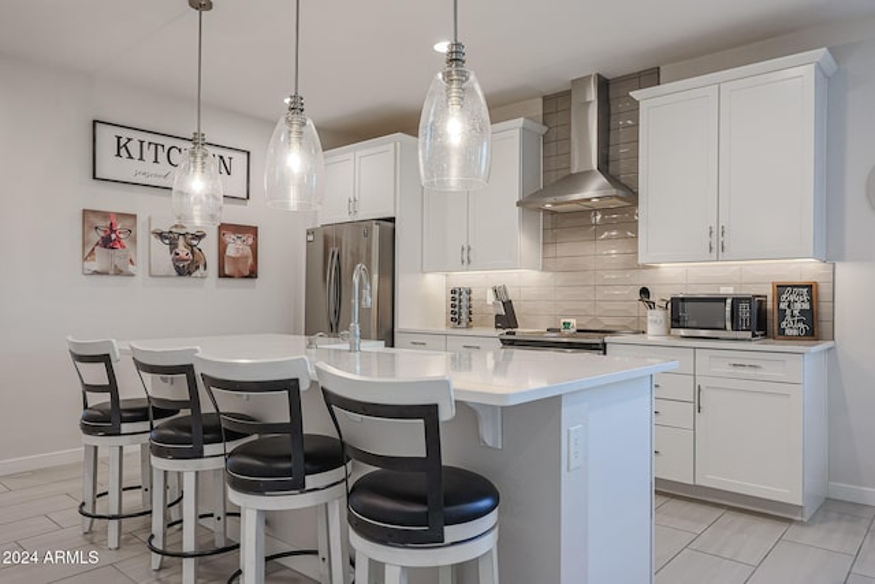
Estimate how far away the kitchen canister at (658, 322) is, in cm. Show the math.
Opposite edges: (657, 308), (657, 336)
True size: about 17.6 cm
Apparent size = 336 - 308 = 28 px
Focal length: about 610 px
Depth = focal length * true size / apparent size = 610 * 17.6 / 28 = 383.4 cm
